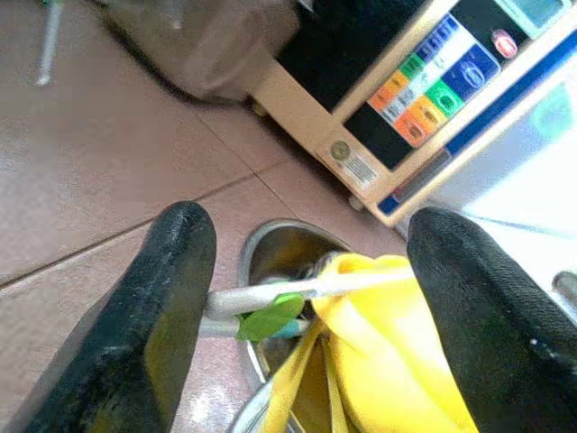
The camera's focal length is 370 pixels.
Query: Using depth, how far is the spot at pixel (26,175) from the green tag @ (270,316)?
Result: 12.4 cm.
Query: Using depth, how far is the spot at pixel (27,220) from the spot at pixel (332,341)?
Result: 13.7 cm.
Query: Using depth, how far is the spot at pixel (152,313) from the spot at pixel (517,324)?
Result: 6.1 cm.
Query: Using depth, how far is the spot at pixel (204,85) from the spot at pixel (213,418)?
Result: 25.2 cm.
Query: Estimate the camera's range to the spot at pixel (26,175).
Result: 15.5 cm.
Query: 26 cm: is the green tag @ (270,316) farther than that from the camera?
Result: Nope.
